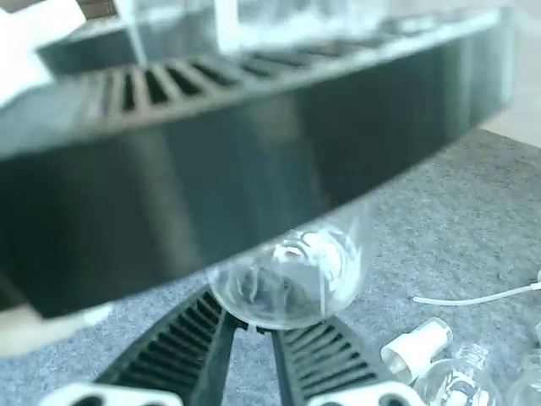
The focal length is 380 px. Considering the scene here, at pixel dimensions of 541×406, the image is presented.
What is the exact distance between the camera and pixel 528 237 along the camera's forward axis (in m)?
0.307

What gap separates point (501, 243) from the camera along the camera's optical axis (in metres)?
0.302

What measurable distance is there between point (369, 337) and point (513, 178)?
23.7cm

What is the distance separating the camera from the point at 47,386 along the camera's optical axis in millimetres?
216

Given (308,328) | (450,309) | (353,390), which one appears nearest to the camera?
(353,390)

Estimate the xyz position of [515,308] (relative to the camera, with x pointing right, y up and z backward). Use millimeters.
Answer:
(158, -70, -257)

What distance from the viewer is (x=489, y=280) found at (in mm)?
275

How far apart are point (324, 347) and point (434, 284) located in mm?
207

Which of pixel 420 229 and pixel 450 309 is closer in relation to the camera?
pixel 450 309

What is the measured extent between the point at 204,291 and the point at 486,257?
255mm

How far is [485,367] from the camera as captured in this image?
0.727ft

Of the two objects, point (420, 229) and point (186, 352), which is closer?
point (186, 352)

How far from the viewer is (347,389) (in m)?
0.078

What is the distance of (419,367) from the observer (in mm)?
214

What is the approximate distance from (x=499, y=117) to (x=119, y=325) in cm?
42.6

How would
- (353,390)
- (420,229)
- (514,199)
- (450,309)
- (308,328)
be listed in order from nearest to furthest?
(353,390)
(308,328)
(450,309)
(420,229)
(514,199)

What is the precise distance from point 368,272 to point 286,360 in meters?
0.203

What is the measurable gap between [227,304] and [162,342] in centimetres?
2.1

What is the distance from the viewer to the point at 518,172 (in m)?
0.374

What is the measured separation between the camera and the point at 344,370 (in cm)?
8.3

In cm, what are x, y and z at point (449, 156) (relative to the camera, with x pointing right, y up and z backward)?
(17.6, 4.9, -39.7)

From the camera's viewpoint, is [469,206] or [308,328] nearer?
[308,328]

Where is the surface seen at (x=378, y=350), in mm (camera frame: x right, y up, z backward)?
(60, -90, -234)
